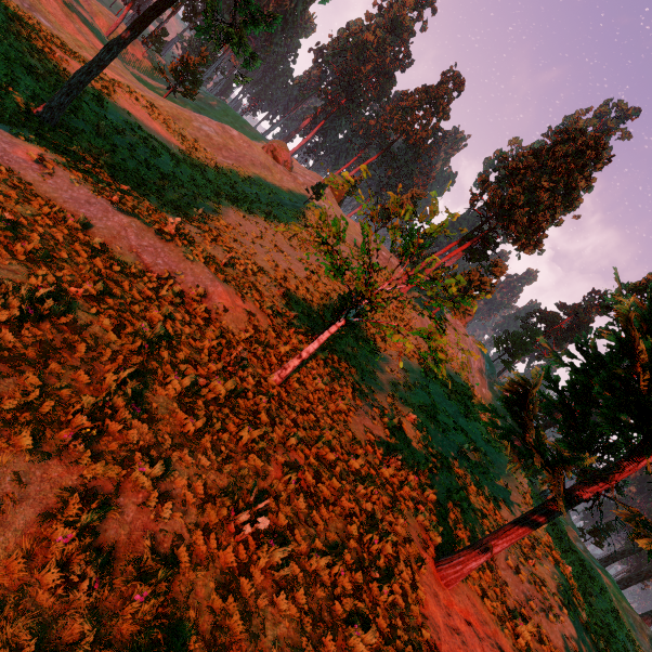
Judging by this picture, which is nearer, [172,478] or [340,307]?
[172,478]

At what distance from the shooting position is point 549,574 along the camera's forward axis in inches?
496

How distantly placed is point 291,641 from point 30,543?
3.82 meters

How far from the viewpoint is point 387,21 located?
64117 mm

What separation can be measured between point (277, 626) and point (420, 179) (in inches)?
3332

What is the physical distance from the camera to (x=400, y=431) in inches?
576

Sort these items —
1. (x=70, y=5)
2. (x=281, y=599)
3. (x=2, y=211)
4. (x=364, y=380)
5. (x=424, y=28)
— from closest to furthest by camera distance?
1. (x=281, y=599)
2. (x=2, y=211)
3. (x=364, y=380)
4. (x=70, y=5)
5. (x=424, y=28)

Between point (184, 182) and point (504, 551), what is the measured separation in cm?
2609

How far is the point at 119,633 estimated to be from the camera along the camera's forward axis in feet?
13.2

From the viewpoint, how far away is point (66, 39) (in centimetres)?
2849

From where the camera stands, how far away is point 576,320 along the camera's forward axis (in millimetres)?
65761

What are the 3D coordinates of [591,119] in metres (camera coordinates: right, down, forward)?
(55.58, -43.04, 71.85)

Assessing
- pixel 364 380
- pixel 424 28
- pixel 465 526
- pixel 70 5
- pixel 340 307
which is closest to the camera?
pixel 465 526

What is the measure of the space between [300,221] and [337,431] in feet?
86.1

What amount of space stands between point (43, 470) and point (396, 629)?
6697 mm

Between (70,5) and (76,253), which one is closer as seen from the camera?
(76,253)

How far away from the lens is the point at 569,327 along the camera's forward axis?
6386 centimetres

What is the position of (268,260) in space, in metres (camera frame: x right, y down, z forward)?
(-3.45, -3.91, 20.90)

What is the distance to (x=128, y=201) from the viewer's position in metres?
14.4

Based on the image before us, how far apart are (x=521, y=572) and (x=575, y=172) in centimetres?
3488

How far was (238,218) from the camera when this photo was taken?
24314 millimetres

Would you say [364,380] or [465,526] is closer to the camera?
[465,526]

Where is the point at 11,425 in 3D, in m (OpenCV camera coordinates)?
(-4.24, 1.34, 4.75)
